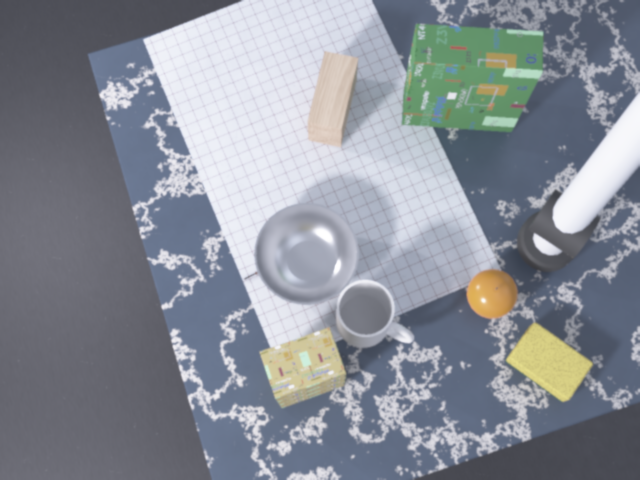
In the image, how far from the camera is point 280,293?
53.16 inches

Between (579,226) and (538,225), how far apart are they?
55 millimetres

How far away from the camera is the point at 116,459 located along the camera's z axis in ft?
6.47

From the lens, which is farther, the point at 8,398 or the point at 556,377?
the point at 8,398

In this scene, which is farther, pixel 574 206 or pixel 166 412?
pixel 166 412

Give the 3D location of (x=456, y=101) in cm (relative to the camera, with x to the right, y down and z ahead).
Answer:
(18.7, -19.0, 134.3)

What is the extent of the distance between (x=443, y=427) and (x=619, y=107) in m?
0.54

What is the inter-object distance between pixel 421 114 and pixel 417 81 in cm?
11.7

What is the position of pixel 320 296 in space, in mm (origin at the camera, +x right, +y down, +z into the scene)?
(1, 78, 1359)

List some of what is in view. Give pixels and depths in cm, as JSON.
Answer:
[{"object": "box", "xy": [304, 367], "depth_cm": 119.9}, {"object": "sponge", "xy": [549, 362], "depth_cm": 132.4}]

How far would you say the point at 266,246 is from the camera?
1.38 metres

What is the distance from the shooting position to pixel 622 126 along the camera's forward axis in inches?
41.49

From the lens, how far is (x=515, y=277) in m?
1.39

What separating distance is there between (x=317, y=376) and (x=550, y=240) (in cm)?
35.7

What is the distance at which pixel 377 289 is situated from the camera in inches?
51.58

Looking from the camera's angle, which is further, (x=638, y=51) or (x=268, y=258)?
(x=638, y=51)

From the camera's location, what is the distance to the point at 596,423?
1.98 meters

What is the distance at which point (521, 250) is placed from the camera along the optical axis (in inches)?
54.24
